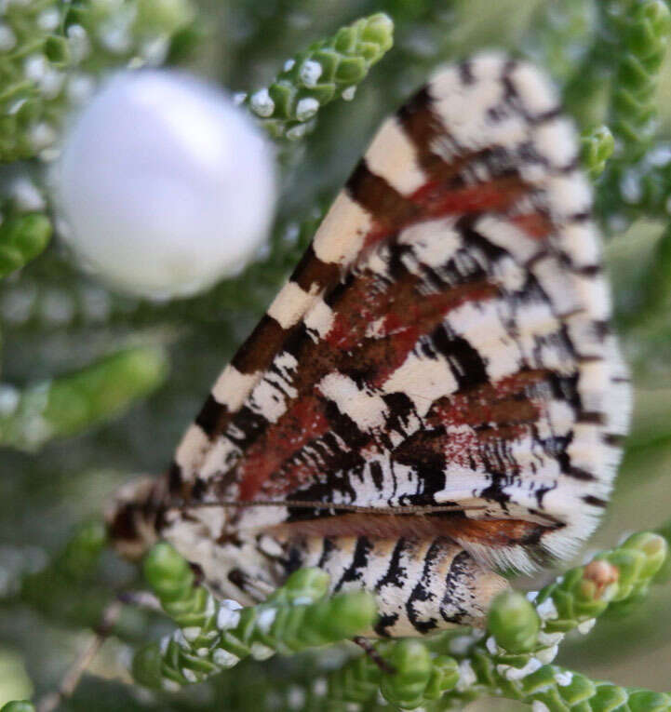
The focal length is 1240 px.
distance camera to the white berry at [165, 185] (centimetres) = 3.1
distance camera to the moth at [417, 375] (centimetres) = 4.1
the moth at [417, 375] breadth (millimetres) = 13
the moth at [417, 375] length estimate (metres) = 0.019
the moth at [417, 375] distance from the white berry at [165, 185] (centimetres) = 1.4
